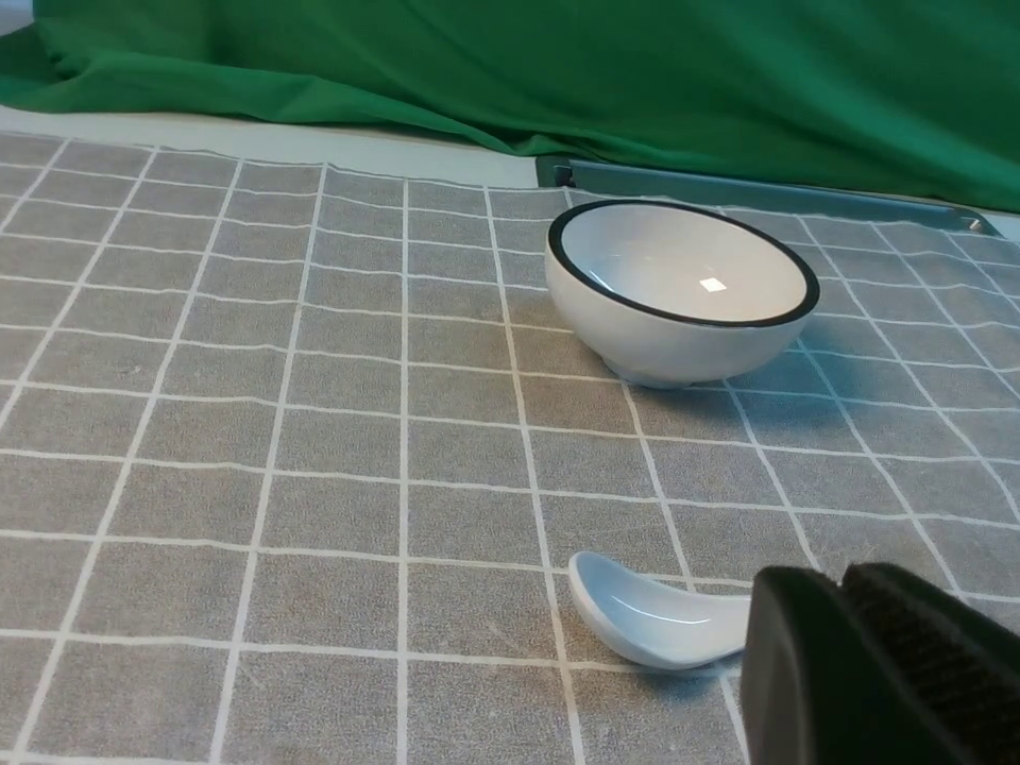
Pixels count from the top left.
Input: For the bowl @ [682, 293] to reach the spoon @ [668, 628], which vertical direction in the image does it need to move?
Output: Down.
Input: Does the width of the bowl @ [682, 293] fall short of 20cm? True or false?
Output: True.
Input: i need to know: does the bowl @ [682, 293] go farther from the camera or closer to the camera when it's moved to the spoon @ [668, 628]?
Output: Closer.
Input: Right or left? Which way must the spoon @ [668, 628] be moved for it to appear horizontally centred in the photo?
Output: Left.
